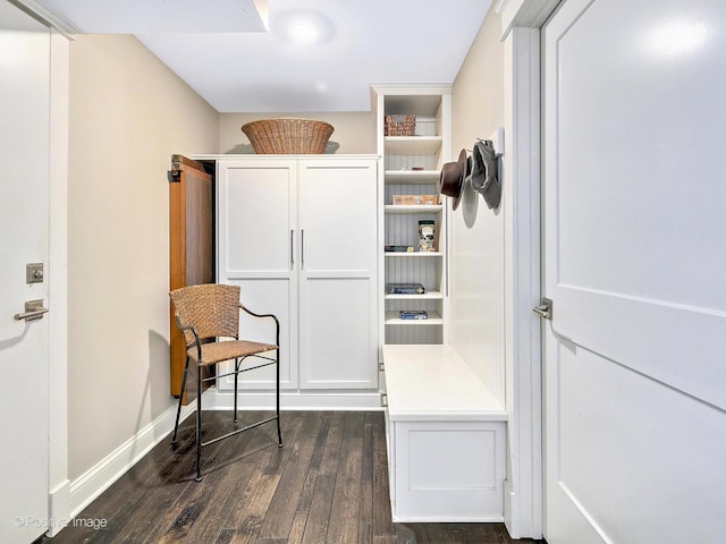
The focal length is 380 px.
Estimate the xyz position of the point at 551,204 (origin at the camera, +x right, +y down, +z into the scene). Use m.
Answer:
(0.72, -0.26, 1.44)

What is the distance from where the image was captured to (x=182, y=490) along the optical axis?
183cm

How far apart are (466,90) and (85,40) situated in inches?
80.1

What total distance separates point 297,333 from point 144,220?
125 centimetres

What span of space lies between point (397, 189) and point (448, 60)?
42.2 inches

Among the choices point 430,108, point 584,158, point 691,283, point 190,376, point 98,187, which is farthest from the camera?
point 430,108

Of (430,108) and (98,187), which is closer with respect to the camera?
(98,187)

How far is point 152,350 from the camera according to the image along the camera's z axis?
2275 mm

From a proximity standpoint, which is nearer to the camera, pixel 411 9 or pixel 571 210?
pixel 571 210

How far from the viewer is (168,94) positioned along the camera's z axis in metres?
2.45

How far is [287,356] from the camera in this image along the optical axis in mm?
2807

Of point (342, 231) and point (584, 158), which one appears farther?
point (342, 231)

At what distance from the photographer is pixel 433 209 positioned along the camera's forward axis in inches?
114

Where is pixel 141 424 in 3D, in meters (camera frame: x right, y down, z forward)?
(-1.28, 0.88, 2.17)

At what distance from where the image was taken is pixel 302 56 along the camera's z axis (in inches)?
91.8

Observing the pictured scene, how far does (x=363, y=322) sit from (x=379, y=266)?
0.43 meters

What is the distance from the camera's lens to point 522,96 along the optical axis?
1.52m

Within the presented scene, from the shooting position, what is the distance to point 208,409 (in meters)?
2.82

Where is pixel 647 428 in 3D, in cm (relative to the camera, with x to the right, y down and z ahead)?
(74, 41, 98)

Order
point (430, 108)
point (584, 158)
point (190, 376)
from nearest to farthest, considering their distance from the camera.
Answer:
point (584, 158), point (190, 376), point (430, 108)

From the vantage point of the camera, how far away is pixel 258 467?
2033mm

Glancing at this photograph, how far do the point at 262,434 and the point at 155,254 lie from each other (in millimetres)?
1320

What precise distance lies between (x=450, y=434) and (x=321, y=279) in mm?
1500
